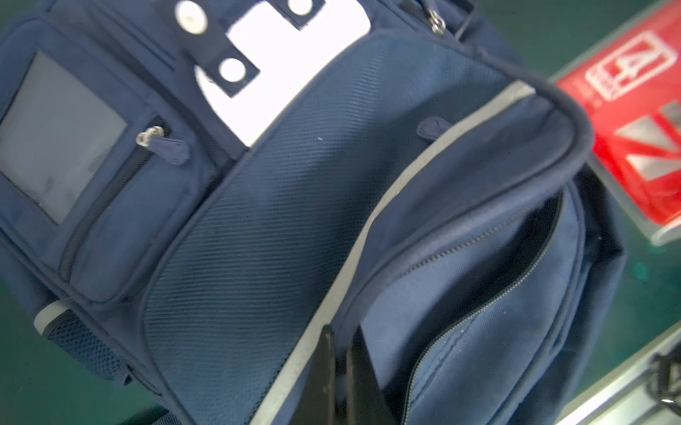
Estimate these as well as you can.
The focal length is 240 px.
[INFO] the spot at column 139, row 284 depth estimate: 14.4 centimetres
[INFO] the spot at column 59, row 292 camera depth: 15.1 centimetres
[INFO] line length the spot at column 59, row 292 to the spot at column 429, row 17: 29.2 centimetres
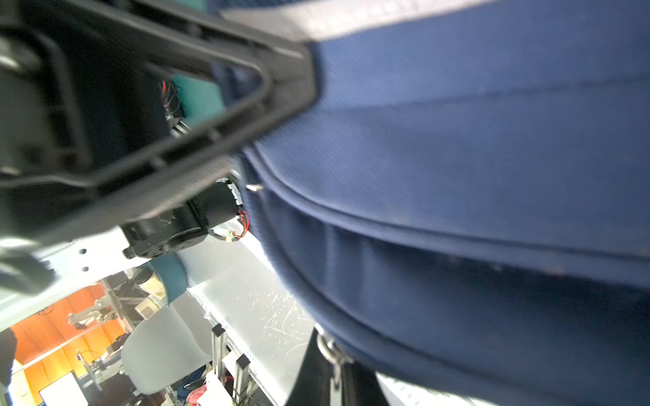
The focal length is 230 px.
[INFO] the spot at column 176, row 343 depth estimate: 98.2 centimetres
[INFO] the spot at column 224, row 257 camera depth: 50.4 centimetres
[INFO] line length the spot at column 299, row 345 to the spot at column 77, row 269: 33.9 centimetres
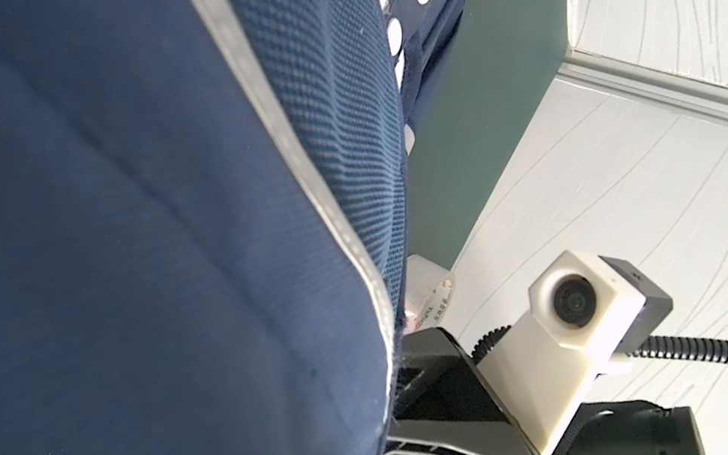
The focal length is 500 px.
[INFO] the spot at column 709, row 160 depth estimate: 69.3 centimetres
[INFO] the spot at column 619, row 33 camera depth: 70.1 centimetres
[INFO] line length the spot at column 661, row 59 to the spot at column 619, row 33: 6.1 centimetres
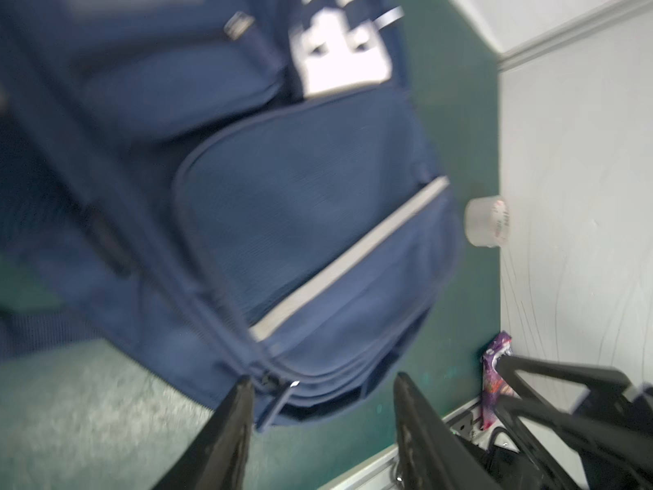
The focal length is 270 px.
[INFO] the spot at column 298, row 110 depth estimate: 18.5 centimetres
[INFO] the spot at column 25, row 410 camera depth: 16.8 centimetres
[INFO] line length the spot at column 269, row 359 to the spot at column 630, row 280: 68.4 centimetres
